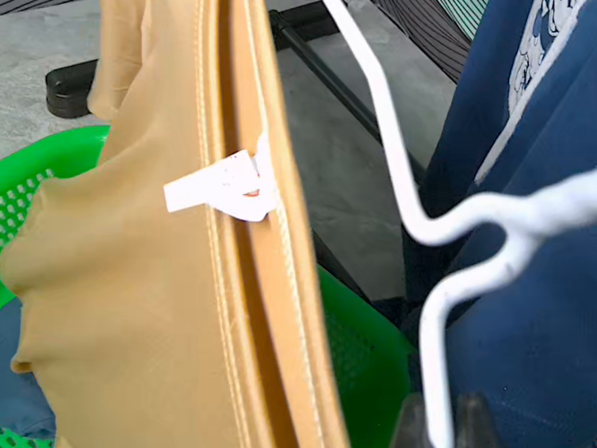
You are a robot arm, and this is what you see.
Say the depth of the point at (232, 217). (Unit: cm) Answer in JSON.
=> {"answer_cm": 18.2}
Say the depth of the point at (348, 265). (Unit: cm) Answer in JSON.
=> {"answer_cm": 58.9}
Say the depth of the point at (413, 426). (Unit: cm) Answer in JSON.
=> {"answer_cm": 9.0}
